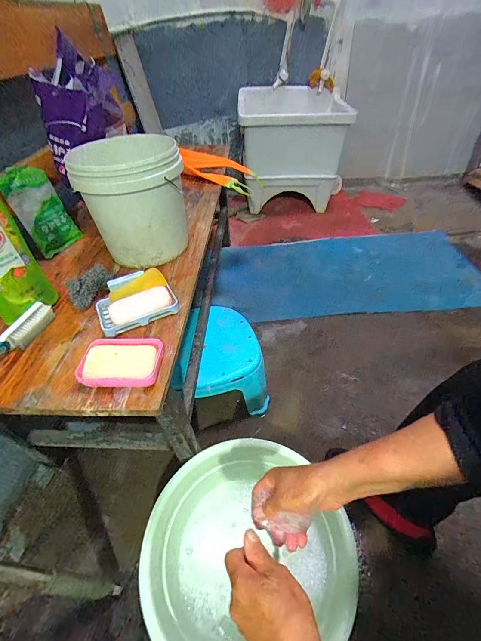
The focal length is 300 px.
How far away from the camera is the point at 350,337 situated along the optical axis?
1024 millimetres

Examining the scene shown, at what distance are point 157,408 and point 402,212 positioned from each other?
170.3cm

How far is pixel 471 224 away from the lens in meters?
1.36

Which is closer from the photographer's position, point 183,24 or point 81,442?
point 81,442

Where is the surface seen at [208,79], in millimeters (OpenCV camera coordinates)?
(-153, -1170, 1466)

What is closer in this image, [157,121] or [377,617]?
[377,617]

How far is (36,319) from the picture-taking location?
49.6 centimetres

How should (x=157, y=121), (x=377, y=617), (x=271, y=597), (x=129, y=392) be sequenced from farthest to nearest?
1. (x=157, y=121)
2. (x=377, y=617)
3. (x=129, y=392)
4. (x=271, y=597)

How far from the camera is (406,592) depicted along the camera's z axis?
1.938ft

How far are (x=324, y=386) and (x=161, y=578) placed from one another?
0.60 metres

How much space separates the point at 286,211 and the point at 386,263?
0.61 m

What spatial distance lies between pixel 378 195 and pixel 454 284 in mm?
665

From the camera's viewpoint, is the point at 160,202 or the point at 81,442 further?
the point at 81,442

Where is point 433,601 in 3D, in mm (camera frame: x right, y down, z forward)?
(366, 535, 575)

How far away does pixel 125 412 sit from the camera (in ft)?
1.29

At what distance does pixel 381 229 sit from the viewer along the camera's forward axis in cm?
155.5

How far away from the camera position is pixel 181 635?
48.4 cm

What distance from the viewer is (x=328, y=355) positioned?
3.226 feet

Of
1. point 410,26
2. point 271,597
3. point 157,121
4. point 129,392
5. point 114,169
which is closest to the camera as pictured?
point 271,597

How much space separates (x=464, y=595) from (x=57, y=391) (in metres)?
0.81

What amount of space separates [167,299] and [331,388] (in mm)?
598

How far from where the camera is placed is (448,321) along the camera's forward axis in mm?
1017

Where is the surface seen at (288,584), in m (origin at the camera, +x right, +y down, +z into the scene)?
(0.049, 0.269, 0.307)
